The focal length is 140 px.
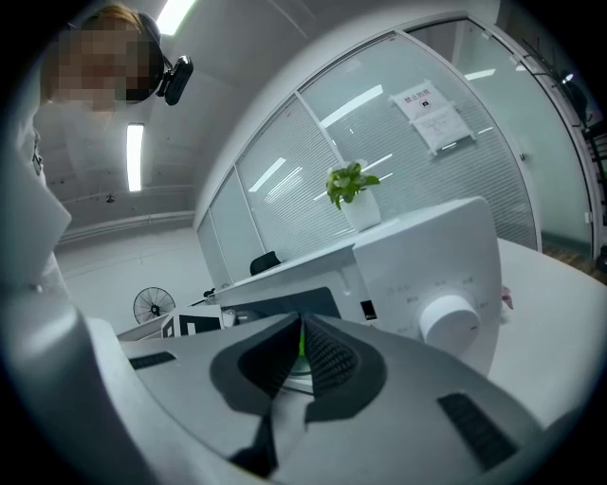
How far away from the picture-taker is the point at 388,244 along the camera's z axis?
0.269 feet

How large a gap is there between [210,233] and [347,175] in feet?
9.126

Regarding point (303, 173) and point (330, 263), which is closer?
point (330, 263)

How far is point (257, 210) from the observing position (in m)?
1.480

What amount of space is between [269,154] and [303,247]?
0.969m

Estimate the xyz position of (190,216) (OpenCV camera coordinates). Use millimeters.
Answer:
(-2550, -588, 2619)

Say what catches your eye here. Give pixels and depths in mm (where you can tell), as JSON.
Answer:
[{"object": "round knob", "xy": [450, 321]}, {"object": "control panel", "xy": [427, 275], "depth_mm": 72}]

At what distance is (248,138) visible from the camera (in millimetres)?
1336

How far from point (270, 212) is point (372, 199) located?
124.3 cm

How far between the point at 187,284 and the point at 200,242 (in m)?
0.967

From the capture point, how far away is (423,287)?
7.4 centimetres

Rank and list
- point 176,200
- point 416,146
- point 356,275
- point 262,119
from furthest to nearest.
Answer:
point 176,200, point 262,119, point 416,146, point 356,275

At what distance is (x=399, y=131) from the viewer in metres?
0.662

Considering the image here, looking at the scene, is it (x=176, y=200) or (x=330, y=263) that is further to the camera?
(x=176, y=200)

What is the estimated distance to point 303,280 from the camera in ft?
0.510

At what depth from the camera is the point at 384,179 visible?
31.14 inches

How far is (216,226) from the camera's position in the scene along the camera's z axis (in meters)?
2.124

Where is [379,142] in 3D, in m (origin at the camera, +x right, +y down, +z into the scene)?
(0.476, -0.649, 0.748)
